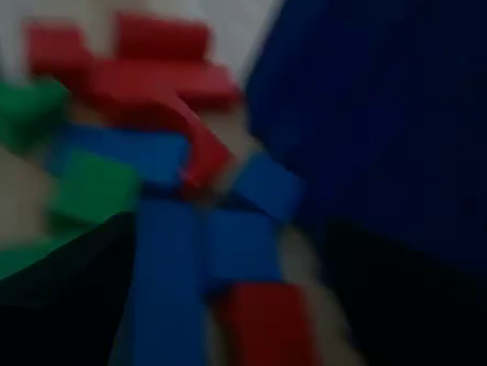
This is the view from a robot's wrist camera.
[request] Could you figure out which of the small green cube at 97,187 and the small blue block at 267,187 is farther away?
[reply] The small blue block is further away.
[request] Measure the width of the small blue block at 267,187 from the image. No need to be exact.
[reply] Around 3 cm across.
